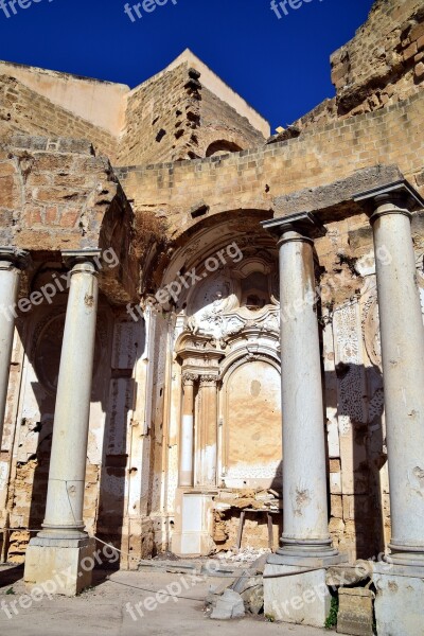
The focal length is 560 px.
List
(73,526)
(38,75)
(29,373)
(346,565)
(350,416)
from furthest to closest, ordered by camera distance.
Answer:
1. (38,75)
2. (29,373)
3. (350,416)
4. (73,526)
5. (346,565)

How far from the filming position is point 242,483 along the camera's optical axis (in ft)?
39.9

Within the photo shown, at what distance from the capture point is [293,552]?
22.7 ft

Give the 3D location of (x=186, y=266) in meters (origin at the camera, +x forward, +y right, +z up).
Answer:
(13.04, -0.60, 1.19)

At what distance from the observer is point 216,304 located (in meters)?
13.4

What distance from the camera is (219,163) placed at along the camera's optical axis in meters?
12.3

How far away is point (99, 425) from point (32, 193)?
4.67 meters

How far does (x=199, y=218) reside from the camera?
39.7ft

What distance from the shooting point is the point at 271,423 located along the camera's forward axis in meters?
12.3

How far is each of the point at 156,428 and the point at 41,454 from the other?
236 centimetres

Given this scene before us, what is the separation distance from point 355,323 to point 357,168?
10.3 feet

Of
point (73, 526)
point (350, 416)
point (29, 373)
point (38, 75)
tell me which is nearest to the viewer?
point (73, 526)

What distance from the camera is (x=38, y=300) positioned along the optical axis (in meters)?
12.3

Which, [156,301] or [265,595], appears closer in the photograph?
[265,595]

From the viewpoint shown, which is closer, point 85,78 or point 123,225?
point 123,225

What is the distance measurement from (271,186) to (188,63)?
9919 mm

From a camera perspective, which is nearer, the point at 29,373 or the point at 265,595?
the point at 265,595

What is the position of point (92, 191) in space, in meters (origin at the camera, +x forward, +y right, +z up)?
(9.98, -2.11, 2.24)

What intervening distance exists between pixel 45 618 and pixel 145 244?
7211 mm

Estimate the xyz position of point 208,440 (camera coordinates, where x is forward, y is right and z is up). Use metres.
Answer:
(12.47, -0.08, -2.70)

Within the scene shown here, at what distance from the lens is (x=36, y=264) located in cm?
1191

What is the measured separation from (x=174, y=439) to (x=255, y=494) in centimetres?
211

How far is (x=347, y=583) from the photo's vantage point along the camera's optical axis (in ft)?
21.1
